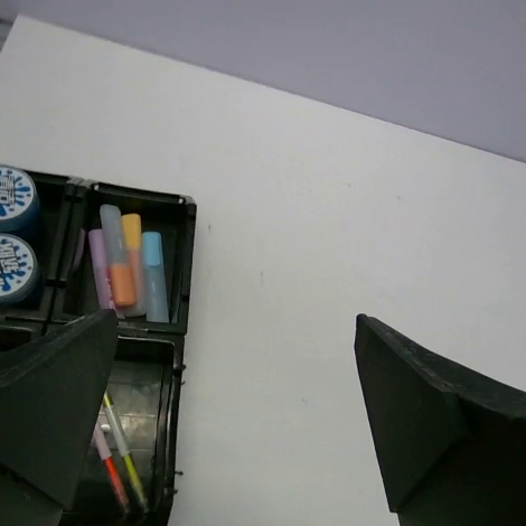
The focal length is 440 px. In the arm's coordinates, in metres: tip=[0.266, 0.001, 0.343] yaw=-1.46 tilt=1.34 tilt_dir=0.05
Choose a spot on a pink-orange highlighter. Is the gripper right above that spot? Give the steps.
Pink-orange highlighter: at (123, 282)
Where the gripper would land: (151, 426)
Gap right in the image ≈ -0.045 m
Gap up in the image ≈ 0.135 m
Image right, in the arm's axes = (cos(yaw), sin(yaw)) = (cos(-1.46), sin(-1.46)) = (0.111, -0.994)
Image up, in the arm's axes = (-sin(yaw), cos(yaw)) = (0.994, 0.111)
Move = gap right * image right + gap up * image up = -0.045 * (0.111, -0.994) + 0.135 * (0.994, 0.111) = (0.129, 0.060) m
Target = tip + move = (0.266, 0.001) + (0.129, 0.060) = (0.395, 0.061) m
Length of the move = sqrt(0.129^2 + 0.060^2) = 0.142 m
Lined up (within 0.02 m)? 0.142 >= 0.02, so no
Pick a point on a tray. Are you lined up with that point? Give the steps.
Tray: at (186, 280)
Where the gripper would land: (151, 426)
Gap right in the image ≈ 0.013 m
Gap up in the image ≈ 0.127 m
Image right, in the arm's axes = (cos(yaw), sin(yaw)) = (cos(-1.46), sin(-1.46)) = (0.111, -0.994)
Image up, in the arm's axes = (-sin(yaw), cos(yaw)) = (0.994, 0.111)
Move = gap right * image right + gap up * image up = 0.013 * (0.111, -0.994) + 0.127 * (0.994, 0.111) = (0.128, 0.001) m
Target = tip + move = (0.266, 0.001) + (0.128, 0.001) = (0.394, 0.002) m
Length of the move = sqrt(0.128^2 + 0.001^2) = 0.128 m
Lined up (within 0.02 m)? 0.128 >= 0.02, so no
